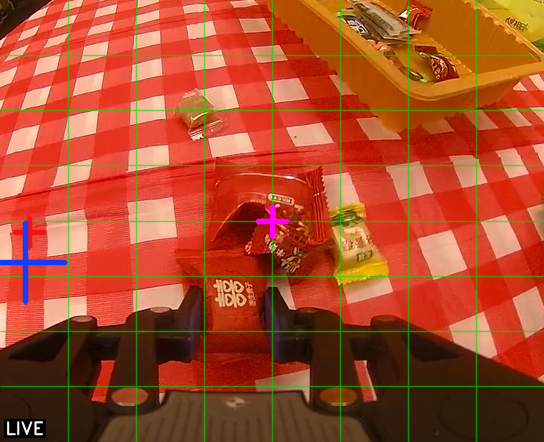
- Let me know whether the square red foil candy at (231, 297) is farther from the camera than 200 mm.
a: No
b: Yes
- a: No
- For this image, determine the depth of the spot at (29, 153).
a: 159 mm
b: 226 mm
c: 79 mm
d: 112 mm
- b: 226 mm
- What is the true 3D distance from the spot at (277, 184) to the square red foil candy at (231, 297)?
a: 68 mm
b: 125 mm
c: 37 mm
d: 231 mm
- a: 68 mm
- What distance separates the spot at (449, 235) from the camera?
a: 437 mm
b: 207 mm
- b: 207 mm
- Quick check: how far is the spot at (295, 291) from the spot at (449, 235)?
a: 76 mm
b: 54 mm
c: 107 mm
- c: 107 mm
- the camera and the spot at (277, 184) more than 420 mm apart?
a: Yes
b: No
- b: No
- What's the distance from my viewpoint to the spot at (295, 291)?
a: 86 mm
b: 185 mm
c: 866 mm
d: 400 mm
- b: 185 mm
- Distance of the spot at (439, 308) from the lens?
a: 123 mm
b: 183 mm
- b: 183 mm
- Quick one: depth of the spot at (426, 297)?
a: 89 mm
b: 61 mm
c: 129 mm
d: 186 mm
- d: 186 mm
